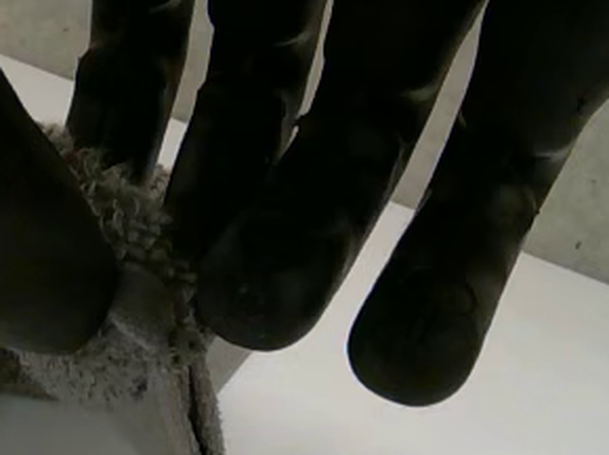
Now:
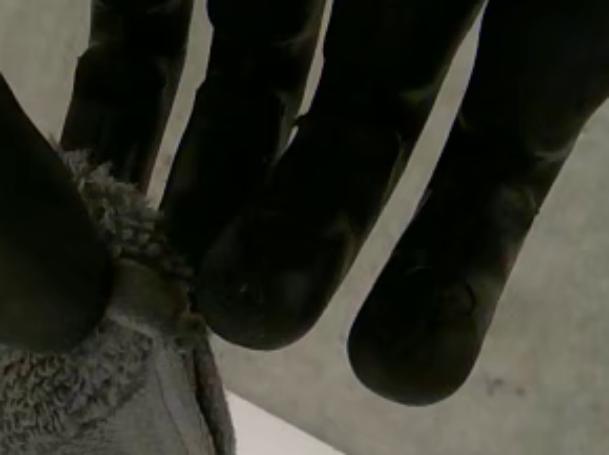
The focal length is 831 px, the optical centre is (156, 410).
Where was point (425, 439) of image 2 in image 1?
[580, 209]
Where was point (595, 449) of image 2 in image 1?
out of view
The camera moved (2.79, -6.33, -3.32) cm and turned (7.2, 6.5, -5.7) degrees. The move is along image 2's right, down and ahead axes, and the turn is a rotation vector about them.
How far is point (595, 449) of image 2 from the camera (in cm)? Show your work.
Match in image 1: out of view, so can't triangulate
Estimated depth ~ 61.4 cm
